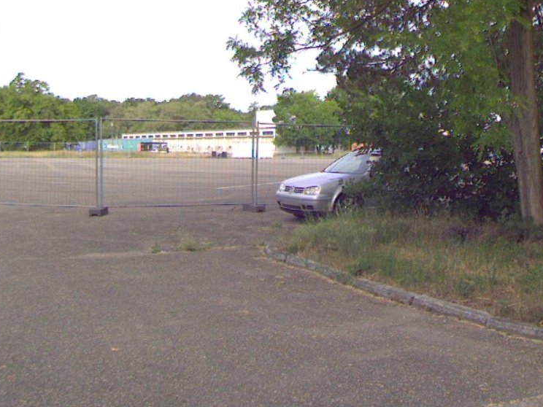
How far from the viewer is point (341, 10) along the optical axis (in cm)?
1081

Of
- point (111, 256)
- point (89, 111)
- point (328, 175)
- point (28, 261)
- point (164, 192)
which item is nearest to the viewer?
point (28, 261)

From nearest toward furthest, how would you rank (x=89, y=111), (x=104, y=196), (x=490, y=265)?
(x=490, y=265) → (x=89, y=111) → (x=104, y=196)

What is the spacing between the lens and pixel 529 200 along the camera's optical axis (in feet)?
30.9

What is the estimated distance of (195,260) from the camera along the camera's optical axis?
9.18 m

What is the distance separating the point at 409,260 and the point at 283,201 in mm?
6553

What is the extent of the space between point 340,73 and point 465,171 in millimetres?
7456

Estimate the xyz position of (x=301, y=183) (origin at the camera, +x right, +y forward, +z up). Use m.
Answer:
(0.59, 13.87, 0.39)

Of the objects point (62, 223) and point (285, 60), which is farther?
point (62, 223)

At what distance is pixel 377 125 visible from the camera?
36.4ft

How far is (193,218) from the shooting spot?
44.6ft

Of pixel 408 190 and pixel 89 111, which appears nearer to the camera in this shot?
pixel 408 190

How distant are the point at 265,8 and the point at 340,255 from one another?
437 centimetres

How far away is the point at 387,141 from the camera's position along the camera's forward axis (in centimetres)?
1067

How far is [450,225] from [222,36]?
450cm

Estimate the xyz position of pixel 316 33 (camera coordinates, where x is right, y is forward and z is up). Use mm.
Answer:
(796, 12574, 2915)

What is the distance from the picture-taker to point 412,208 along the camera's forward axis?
11.3 meters

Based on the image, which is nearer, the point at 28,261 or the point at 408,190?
the point at 28,261

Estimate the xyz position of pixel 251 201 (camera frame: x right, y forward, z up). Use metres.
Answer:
(-0.46, 16.40, 0.05)

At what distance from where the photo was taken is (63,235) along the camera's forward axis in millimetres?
11232

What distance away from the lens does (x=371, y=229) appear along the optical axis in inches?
383

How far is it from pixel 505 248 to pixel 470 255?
68 centimetres

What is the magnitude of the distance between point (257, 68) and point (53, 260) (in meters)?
4.70
